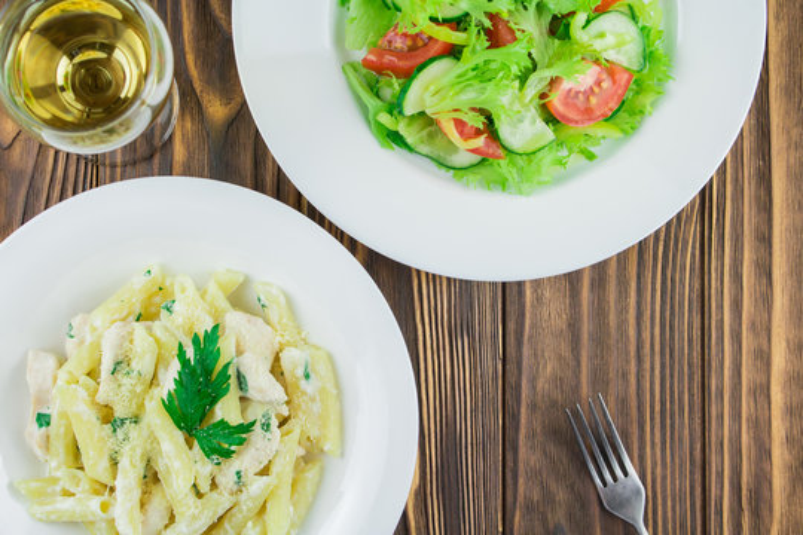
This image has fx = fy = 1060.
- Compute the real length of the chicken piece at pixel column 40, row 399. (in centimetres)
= 5.1
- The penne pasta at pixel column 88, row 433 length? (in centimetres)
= 4.9
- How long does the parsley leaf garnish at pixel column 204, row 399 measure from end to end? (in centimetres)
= 6.0
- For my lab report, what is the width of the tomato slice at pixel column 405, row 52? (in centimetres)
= 2.4
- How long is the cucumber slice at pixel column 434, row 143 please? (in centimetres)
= 4.2
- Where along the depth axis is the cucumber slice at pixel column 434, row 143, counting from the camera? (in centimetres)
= 51.7
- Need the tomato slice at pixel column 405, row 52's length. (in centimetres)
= 4.8
